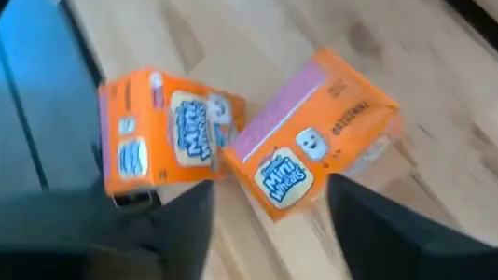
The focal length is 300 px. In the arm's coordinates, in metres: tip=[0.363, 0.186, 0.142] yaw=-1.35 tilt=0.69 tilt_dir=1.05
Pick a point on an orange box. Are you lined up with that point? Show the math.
Orange box: at (325, 126)
Where the gripper would land, going straight down: (296, 181)
Offset right in the picture ≈ 0.013 m
Offset up in the picture ≈ 0.024 m
Picture right, in the arm's axes = (cos(yaw), sin(yaw)) = (cos(-1.35), sin(-1.35)) = (0.219, -0.976)
Picture up, in the arm's axes = (-sin(yaw), cos(yaw)) = (0.976, 0.219)
Move = offset right × picture right + offset up × picture up = 0.013 × (0.219, -0.976) + 0.024 × (0.976, 0.219) = (0.026, -0.007) m
New position = tip + move = (0.363, 0.186) + (0.026, -0.007) = (0.389, 0.179) m
Distance to move = √(0.026² + (-0.007)²) = 0.027 m
Lined up (within 0.02 m)? 0.027 ≥ 0.02, so no
